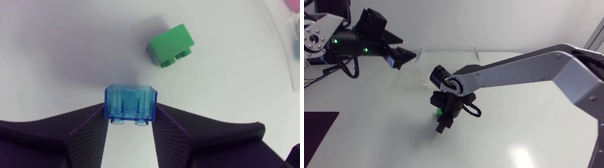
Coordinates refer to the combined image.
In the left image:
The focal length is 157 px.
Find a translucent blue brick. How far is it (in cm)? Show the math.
Position in the image: (132, 103)
Edges: (104, 103), (156, 106)
Apparent span = sqrt((156 - 104)**2 + (106 - 103)**2) = 52 px
Physical span ~ 3.1 cm
Distance from the camera = focal length * physical span / apparent span = 157 * 3.1 / 52 = 9.4 cm
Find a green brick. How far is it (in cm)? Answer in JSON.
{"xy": [172, 45], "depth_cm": 11.3}
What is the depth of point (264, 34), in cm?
14.6
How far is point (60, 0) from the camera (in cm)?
15.1
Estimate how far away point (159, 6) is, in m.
0.149
